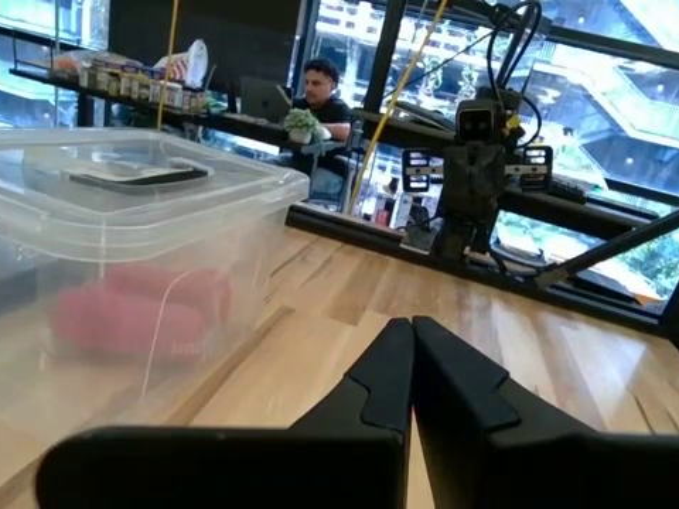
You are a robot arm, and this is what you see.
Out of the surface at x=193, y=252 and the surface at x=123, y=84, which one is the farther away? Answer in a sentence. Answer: The surface at x=123, y=84 is deeper.
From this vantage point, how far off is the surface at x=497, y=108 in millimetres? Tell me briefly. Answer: Depth: 606 millimeters.
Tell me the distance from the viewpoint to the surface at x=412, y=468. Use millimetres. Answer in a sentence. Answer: It's about 319 millimeters away.
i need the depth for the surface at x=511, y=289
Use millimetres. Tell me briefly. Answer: 701 millimeters, roughly.
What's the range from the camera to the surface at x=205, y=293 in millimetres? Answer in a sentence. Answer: It's about 366 millimeters away.
